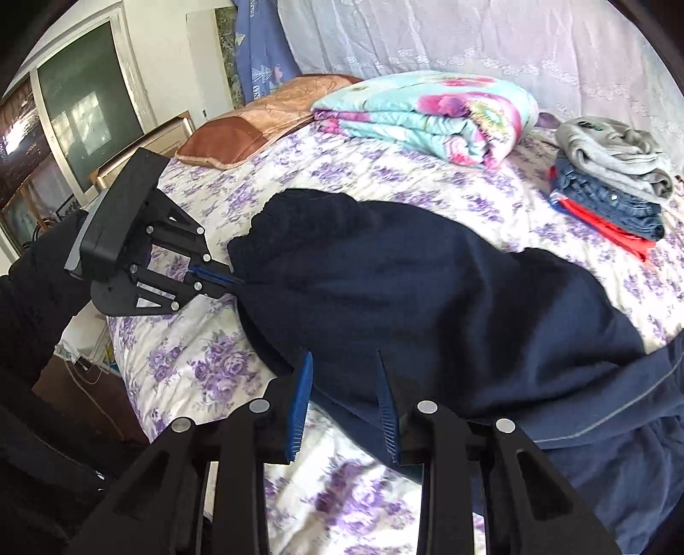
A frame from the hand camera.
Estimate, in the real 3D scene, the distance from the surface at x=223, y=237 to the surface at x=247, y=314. 16.3 centimetres
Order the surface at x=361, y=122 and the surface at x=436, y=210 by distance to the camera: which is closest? the surface at x=436, y=210
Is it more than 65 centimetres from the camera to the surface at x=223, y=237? no
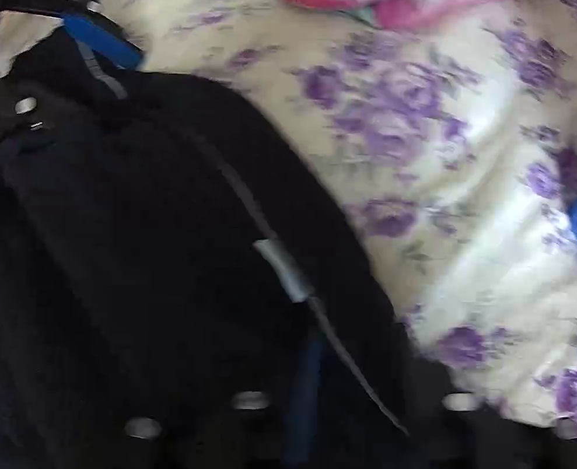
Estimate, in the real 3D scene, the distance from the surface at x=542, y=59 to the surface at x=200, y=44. 18.5 centimetres
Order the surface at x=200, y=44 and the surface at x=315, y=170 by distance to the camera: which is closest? the surface at x=315, y=170
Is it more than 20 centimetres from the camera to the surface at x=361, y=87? no
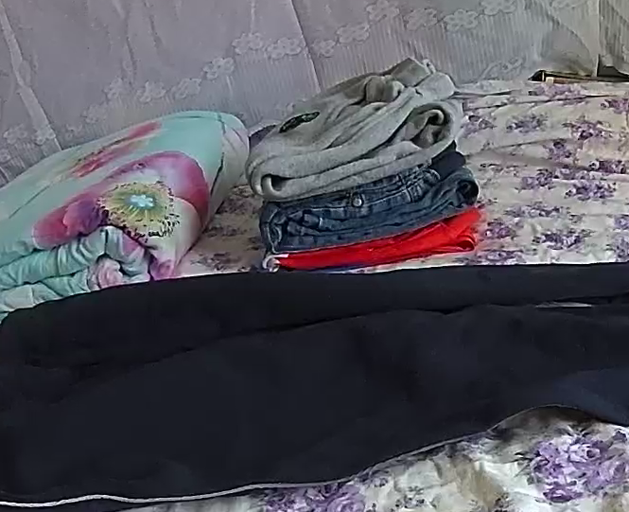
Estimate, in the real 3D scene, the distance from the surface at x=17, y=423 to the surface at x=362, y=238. 37.8 centimetres
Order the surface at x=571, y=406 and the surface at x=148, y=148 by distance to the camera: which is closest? the surface at x=571, y=406
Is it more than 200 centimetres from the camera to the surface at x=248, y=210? no
